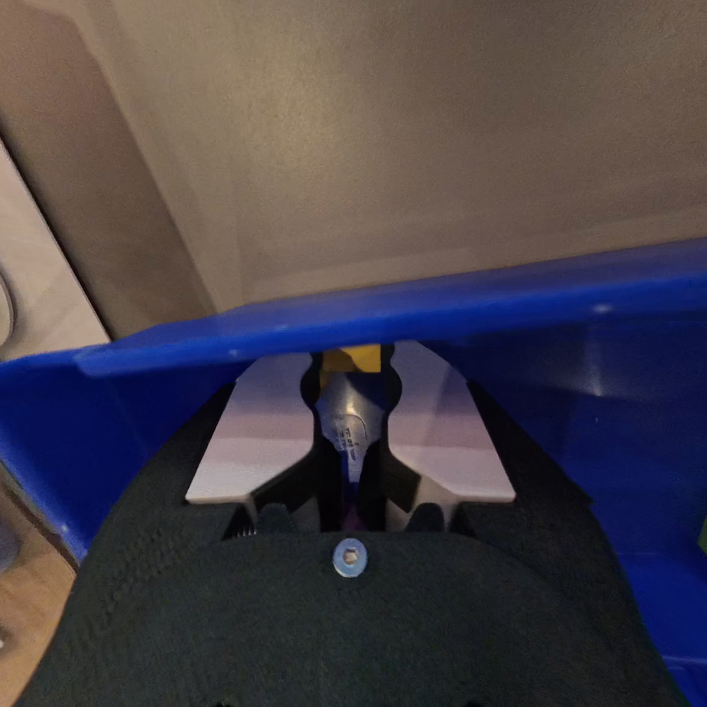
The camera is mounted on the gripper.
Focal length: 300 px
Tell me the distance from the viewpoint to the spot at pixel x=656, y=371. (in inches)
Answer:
roughly 5.5 inches
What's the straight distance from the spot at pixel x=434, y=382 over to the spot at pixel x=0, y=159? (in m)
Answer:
roughly 0.223 metres
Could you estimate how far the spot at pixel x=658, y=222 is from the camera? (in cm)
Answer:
roughly 11.8 centimetres
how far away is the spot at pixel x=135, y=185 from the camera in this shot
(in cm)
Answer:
roughly 14.1 centimetres
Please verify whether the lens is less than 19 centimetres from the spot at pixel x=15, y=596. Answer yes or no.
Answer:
yes
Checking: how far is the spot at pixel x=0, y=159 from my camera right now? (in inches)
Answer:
roughly 5.5 inches
